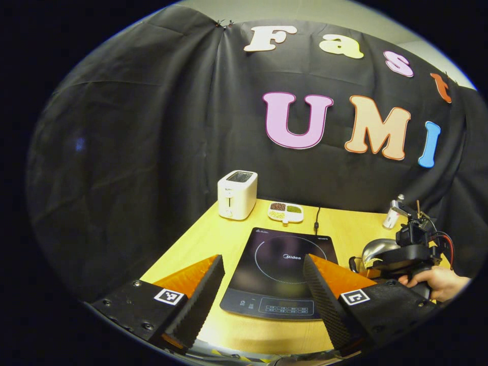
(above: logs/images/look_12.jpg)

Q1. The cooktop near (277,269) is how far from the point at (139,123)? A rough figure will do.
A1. As the crow flies, the point at (139,123) to the cooktop near (277,269) is 69cm.

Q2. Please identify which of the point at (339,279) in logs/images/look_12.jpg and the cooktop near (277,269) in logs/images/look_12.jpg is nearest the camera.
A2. Of the two, the point at (339,279) in logs/images/look_12.jpg and the cooktop near (277,269) in logs/images/look_12.jpg, the one nearest the camera is the point at (339,279) in logs/images/look_12.jpg.

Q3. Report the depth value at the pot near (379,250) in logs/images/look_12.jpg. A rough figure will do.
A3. The pot near (379,250) in logs/images/look_12.jpg sits 31cm from the camera.

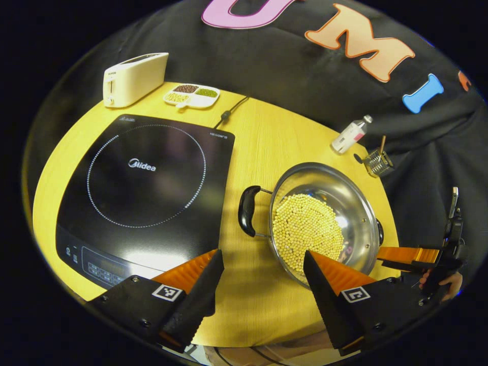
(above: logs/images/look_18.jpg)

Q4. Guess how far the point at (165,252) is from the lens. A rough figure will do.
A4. The estimated depth of the point at (165,252) from the camera is 16cm.

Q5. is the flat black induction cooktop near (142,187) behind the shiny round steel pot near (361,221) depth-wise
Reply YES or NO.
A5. NO

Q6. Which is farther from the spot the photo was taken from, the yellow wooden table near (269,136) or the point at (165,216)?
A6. In this photo, of the yellow wooden table near (269,136) and the point at (165,216), the more distant one is the yellow wooden table near (269,136).

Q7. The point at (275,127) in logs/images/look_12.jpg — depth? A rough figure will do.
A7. The distance from the camera to the point at (275,127) in logs/images/look_12.jpg comes out to 69cm.

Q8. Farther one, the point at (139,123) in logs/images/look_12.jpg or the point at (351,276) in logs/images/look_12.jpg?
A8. When the point at (139,123) in logs/images/look_12.jpg and the point at (351,276) in logs/images/look_12.jpg are compared by camera distance, the farther is the point at (139,123) in logs/images/look_12.jpg.

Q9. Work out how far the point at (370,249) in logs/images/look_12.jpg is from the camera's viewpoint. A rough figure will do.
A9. From where the picture was taken, the point at (370,249) in logs/images/look_12.jpg is about 32cm away.

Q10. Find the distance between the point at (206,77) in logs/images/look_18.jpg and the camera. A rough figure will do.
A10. The distance from the camera to the point at (206,77) in logs/images/look_18.jpg comes out to 45cm.

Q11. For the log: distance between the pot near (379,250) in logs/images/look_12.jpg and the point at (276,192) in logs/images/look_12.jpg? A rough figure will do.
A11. Straight-line distance, the pot near (379,250) in logs/images/look_12.jpg to the point at (276,192) in logs/images/look_12.jpg: 56cm.

